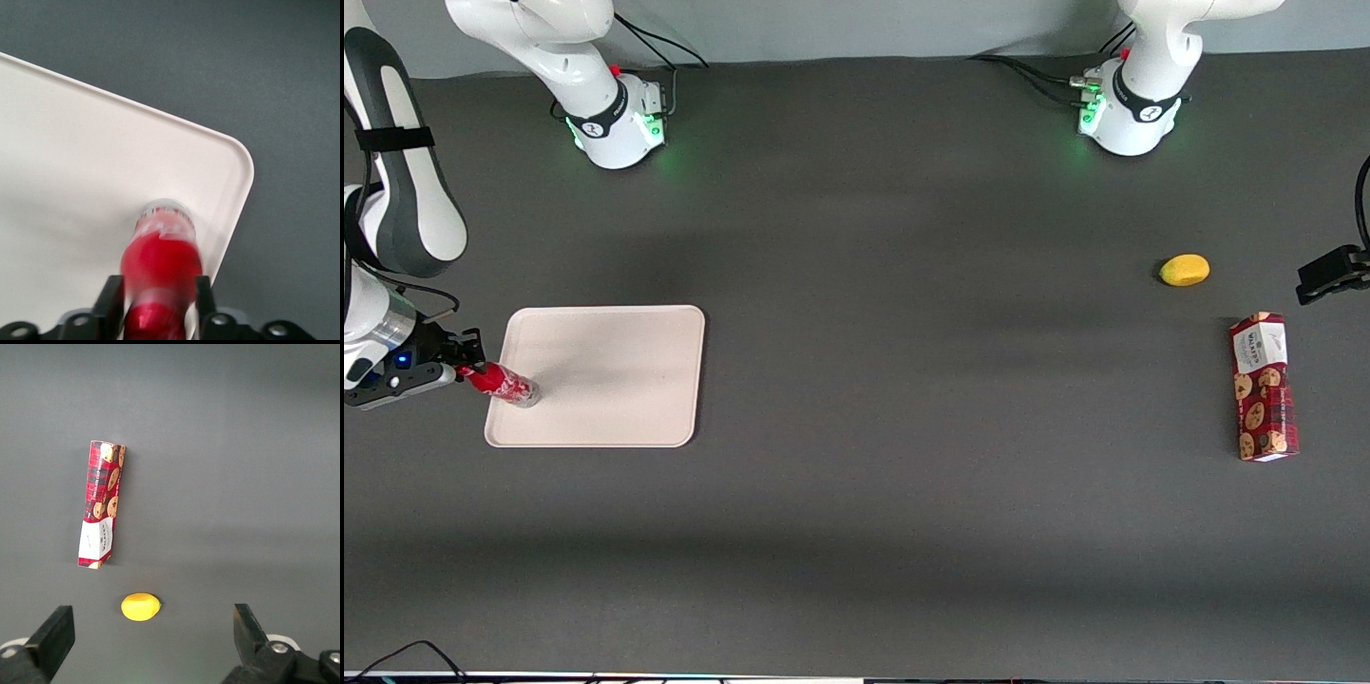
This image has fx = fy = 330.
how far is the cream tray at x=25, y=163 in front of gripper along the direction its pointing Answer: about 5.8 inches
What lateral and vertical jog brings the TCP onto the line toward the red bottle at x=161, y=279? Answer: 0.1 inches right; 0.3 inches up
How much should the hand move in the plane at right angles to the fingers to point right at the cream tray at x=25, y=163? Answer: 4.9 inches left; 2.0 inches up
